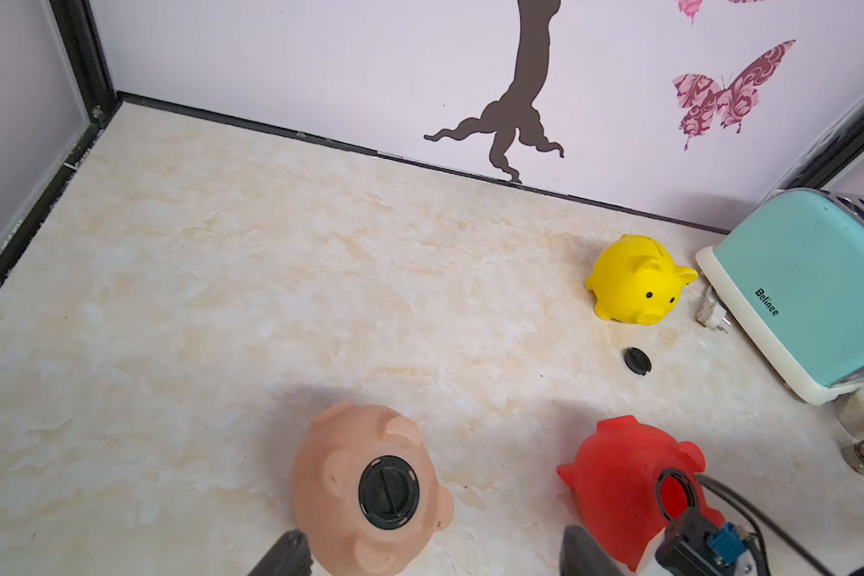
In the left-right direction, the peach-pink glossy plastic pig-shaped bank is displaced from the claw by 3.8 centimeters left.
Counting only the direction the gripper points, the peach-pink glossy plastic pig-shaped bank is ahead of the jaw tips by 13.8 centimeters.
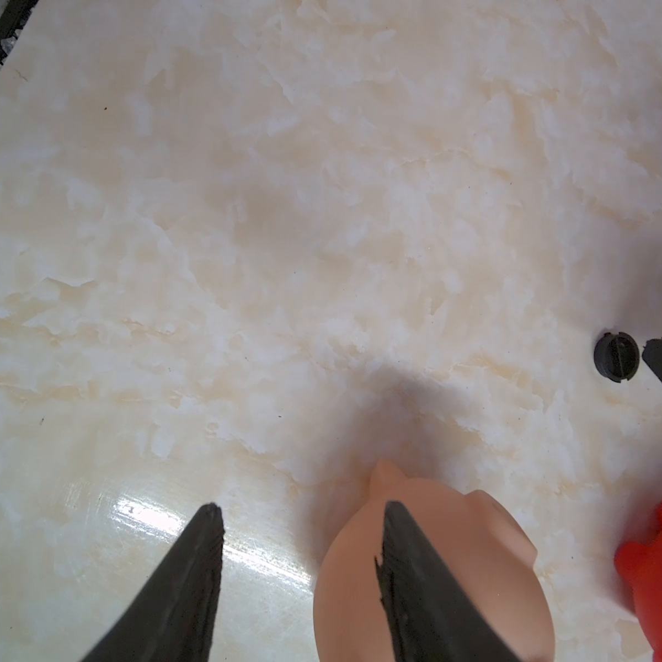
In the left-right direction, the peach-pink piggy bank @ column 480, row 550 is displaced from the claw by 8.2 centimeters right.
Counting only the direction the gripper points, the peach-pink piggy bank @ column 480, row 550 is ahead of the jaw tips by 4.1 centimeters.
